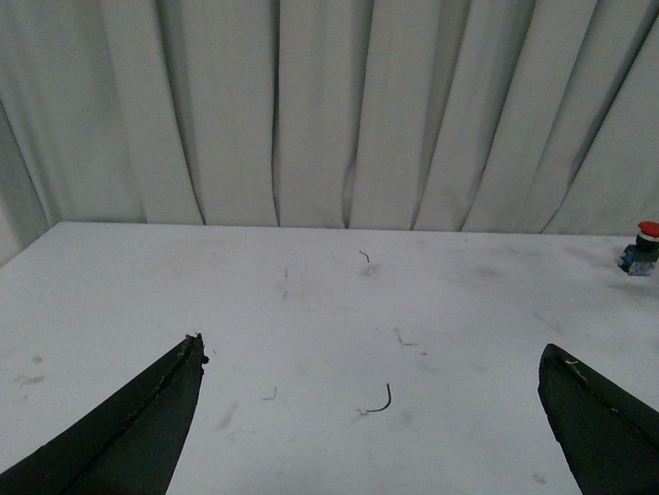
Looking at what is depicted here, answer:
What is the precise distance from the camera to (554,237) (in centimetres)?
70.8

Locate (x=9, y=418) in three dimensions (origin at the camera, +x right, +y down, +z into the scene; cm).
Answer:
(-28.8, 14.8, 36.5)

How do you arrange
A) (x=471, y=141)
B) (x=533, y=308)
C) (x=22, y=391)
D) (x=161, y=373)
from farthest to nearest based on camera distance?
(x=471, y=141) > (x=533, y=308) > (x=22, y=391) > (x=161, y=373)

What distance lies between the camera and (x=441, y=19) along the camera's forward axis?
0.506 meters

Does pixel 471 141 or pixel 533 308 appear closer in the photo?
pixel 533 308

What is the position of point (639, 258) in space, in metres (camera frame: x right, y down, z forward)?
(0.455, 0.008, 0.597)

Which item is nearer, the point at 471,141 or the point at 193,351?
the point at 193,351

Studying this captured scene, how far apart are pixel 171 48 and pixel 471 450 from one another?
569 mm

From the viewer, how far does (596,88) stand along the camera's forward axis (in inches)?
21.67

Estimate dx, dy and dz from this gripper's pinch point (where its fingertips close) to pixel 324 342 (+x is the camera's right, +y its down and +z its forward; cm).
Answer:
(-1.5, 8.0, 36.5)

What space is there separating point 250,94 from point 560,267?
1.710ft

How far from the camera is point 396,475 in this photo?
33.5cm

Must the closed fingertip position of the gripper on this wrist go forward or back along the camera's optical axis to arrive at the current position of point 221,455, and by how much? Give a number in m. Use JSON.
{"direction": "forward", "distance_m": 0.240}

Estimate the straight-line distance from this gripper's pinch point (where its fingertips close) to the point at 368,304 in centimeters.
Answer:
43.2

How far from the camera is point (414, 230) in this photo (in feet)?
2.312

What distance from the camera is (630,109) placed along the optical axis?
22.38 inches

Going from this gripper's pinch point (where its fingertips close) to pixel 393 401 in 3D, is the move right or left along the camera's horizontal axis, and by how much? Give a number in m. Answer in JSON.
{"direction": "right", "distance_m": 0.053}

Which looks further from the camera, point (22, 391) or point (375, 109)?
point (375, 109)

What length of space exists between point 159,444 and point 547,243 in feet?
2.383

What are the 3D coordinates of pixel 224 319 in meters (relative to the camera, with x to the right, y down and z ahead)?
(-0.128, 0.080, 0.495)

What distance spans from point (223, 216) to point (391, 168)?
28.2cm

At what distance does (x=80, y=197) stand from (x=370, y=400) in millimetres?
559

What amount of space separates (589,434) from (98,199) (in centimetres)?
72.6

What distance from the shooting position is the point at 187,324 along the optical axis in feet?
1.588

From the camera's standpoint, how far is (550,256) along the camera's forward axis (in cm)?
65.2

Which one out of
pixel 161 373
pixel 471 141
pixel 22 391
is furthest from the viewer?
pixel 471 141

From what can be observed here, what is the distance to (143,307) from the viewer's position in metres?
0.507
